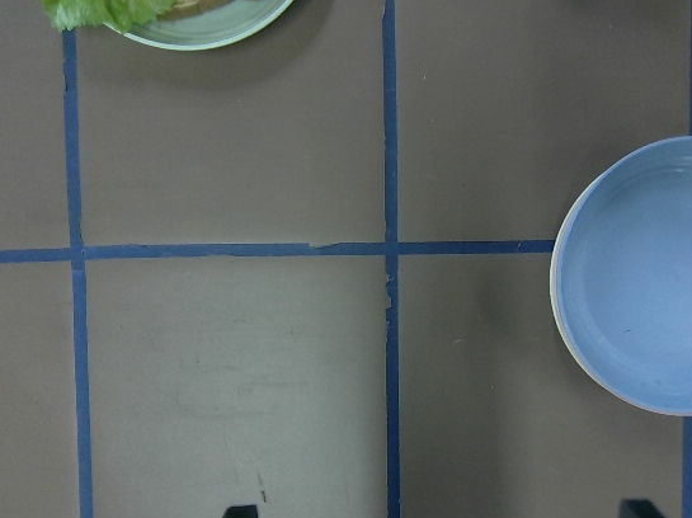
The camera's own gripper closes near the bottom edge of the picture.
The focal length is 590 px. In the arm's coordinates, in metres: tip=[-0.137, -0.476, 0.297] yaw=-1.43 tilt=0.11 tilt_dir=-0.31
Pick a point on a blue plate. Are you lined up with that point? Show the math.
Blue plate: pixel (672, 292)
Where the gripper would land: (389, 372)
Offset right in the picture ≈ 0.227 m
Offset up in the picture ≈ 0.060 m
Picture right, in the arm's axes = (cos(yaw), sin(yaw)) = (cos(-1.43), sin(-1.43)) = (0.140, -0.990)
Picture up, in the arm's axes = (-sin(yaw), cos(yaw)) = (0.990, 0.140)
Move = offset right × picture right + offset up × picture up = 0.227 × (0.140, -0.990) + 0.060 × (0.990, 0.140) = (0.091, -0.216) m
New position = tip + move = (-0.137, -0.476) + (0.091, -0.216) = (-0.046, -0.692) m
Distance to move = √(0.091² + (-0.216)²) = 0.234 m
Lined up (within 0.02 m)? 0.234 ≥ 0.02, so no
